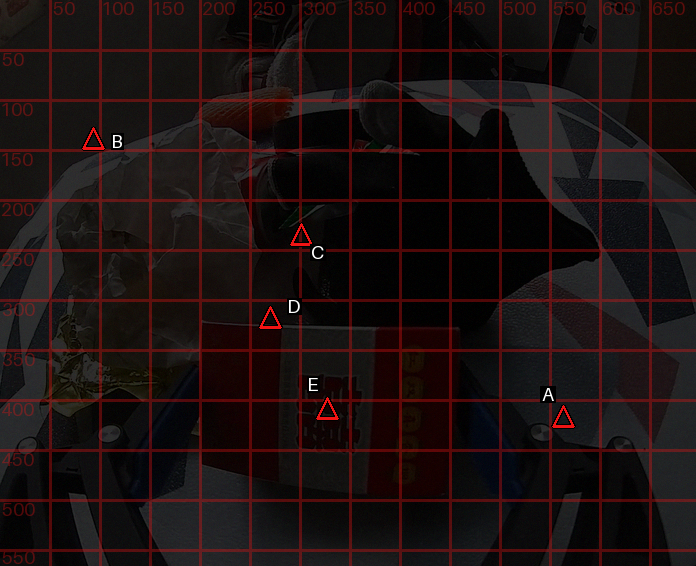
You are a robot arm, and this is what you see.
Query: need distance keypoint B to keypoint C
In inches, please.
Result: 44.6in.
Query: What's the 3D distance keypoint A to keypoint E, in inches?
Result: 4.1in.
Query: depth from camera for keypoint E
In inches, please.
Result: 3.7in.
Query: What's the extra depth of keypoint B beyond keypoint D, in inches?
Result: 24.4in.
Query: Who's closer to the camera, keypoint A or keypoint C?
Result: Keypoint A.
